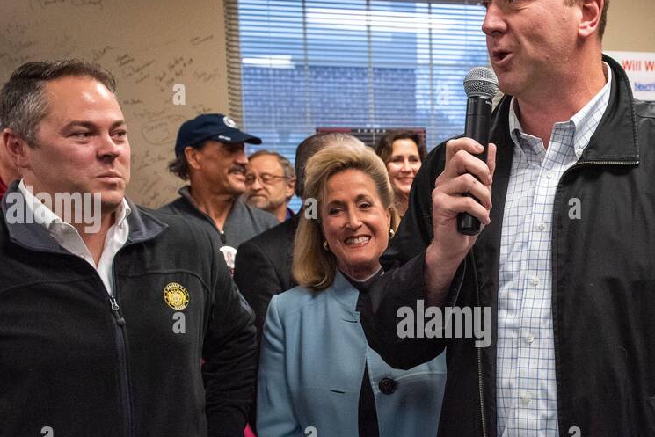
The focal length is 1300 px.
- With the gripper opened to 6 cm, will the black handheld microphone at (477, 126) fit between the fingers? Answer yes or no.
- Yes
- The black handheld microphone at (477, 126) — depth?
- Approx. 190 cm
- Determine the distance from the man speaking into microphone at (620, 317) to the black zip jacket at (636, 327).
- Approx. 3 cm
